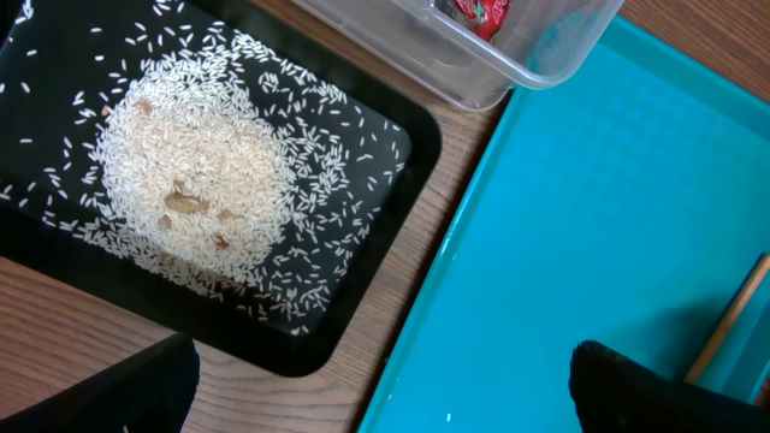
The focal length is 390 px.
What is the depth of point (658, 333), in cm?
31.7
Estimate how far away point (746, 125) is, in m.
0.302
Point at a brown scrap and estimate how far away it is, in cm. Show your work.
Position in the image: (183, 203)
Edge pixels: (165, 199), (205, 209)
Span in pixels = √((205 - 165)² + (209 - 199)²) = 41 px
Actual span ≈ 2.6 cm
Depth = focal length · actual span / span in pixels = 390 · 2.6 / 41 = 24.7 cm
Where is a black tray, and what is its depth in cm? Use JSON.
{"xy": [36, 245], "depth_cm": 23.6}
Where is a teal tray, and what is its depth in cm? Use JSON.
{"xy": [605, 244], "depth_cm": 30.0}
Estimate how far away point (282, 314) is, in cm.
27.2
